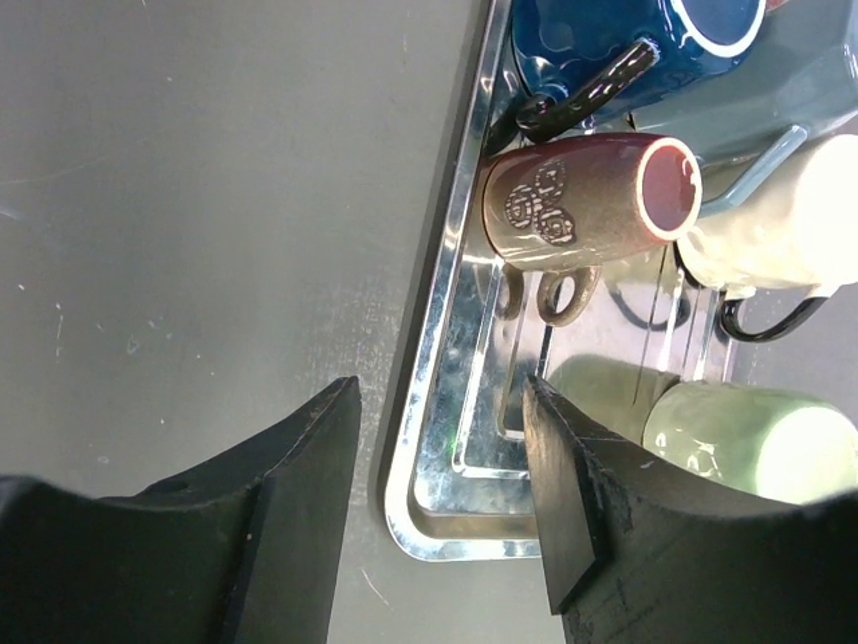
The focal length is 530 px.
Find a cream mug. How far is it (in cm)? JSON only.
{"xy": [791, 235], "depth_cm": 27.8}
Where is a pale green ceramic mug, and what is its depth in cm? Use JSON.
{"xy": [772, 443], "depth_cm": 27.0}
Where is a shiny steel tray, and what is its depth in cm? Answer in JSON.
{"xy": [457, 493], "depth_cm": 27.7}
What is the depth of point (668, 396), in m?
0.347
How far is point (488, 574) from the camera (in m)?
0.293
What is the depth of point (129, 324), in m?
0.197
